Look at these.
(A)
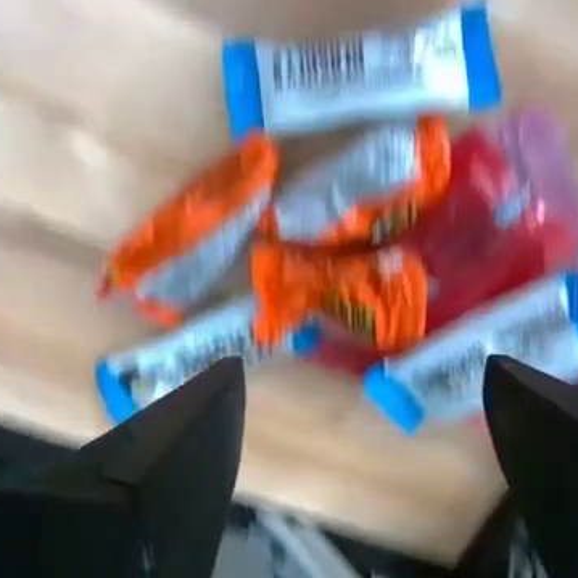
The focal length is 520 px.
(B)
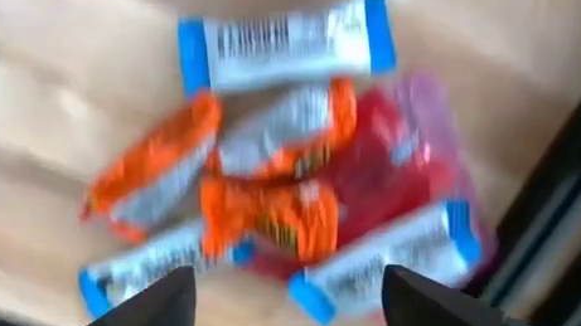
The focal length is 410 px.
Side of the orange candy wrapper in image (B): left.
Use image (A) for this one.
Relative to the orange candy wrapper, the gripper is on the right.
